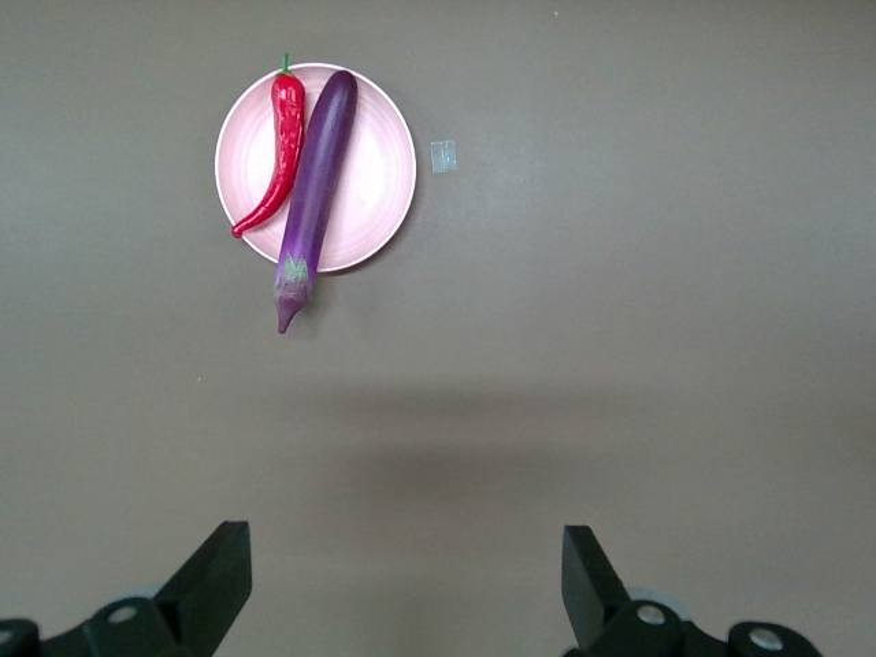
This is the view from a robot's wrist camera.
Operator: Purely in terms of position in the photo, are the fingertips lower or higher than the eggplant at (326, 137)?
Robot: The fingertips are lower in the photo.
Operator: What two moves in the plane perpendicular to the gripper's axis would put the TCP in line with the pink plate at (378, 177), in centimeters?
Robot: You'd move 5.4 cm left and 18.7 cm up.
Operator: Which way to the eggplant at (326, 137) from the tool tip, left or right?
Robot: Easy: left.
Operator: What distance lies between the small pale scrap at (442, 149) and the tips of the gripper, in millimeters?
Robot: I estimate 444 mm.
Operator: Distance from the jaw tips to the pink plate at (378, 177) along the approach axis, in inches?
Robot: I'd say 15.1 in.
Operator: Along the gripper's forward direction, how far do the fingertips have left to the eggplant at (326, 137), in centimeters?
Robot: 35.1 cm along the approach axis.
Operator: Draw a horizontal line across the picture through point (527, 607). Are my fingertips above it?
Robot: Yes.
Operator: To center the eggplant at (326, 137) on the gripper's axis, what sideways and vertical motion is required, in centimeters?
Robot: Shift 9.9 cm left and 21.7 cm up.
